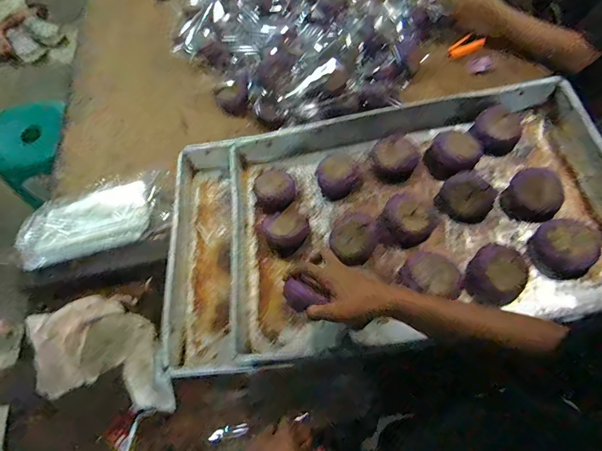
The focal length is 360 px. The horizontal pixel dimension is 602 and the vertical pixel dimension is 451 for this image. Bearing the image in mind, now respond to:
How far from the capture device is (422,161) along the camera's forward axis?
65.9cm

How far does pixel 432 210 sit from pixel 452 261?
99mm

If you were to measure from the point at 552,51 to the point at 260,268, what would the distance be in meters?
0.881

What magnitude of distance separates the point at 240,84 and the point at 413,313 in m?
0.669

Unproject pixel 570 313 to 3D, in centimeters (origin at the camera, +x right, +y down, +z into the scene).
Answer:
(34.8, 11.4, 44.9)

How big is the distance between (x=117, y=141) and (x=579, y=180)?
3.311 ft

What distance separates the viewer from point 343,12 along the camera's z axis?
0.895 m

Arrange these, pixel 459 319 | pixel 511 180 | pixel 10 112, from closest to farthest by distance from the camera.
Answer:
pixel 459 319 → pixel 511 180 → pixel 10 112

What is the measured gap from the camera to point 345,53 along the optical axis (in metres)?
0.828

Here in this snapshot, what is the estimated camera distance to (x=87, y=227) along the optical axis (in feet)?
2.201

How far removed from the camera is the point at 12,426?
595mm

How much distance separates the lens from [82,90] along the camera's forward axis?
944 mm

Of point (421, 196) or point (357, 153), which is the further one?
point (357, 153)

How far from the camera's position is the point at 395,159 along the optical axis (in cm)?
66.7

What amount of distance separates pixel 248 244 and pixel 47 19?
7.303 ft

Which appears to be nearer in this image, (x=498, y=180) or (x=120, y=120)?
(x=498, y=180)

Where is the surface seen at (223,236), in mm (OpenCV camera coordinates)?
(-142, 20, 683)

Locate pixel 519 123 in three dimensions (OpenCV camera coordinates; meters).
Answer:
(0.409, -0.192, 0.658)

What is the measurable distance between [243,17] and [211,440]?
883 millimetres

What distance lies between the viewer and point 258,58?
84.4 centimetres

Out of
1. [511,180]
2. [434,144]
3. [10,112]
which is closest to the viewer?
[511,180]

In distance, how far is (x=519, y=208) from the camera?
0.582 m
